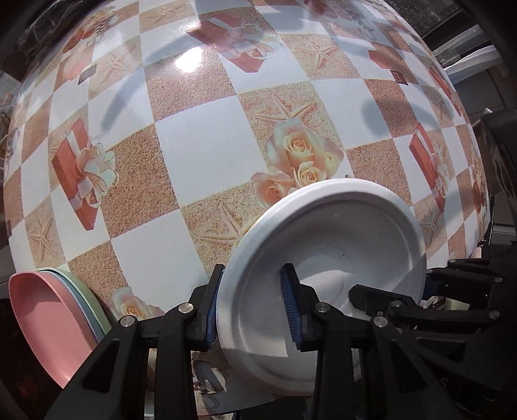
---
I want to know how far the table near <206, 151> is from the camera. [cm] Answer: 12.2 cm
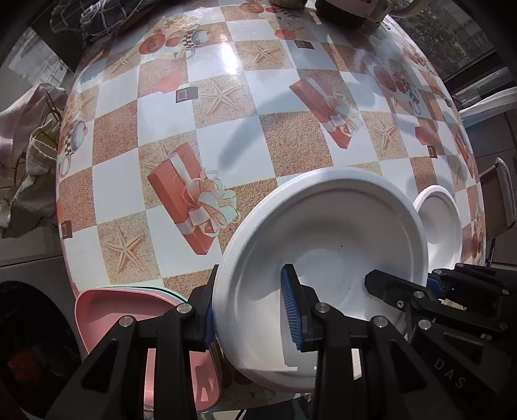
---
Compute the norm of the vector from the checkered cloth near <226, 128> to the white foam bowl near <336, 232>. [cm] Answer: 13.3 cm
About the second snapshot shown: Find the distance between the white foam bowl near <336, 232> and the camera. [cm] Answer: 12.3 cm
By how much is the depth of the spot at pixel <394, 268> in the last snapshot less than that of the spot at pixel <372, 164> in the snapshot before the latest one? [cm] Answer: 3.0 cm
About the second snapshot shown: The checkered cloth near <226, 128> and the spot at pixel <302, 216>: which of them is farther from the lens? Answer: the checkered cloth near <226, 128>
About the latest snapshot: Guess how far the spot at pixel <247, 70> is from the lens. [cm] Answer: 17.5 cm
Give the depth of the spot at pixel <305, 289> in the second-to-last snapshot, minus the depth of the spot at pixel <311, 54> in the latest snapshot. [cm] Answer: -9.2 cm
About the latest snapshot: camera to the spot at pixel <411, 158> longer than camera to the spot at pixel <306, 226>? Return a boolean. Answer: true
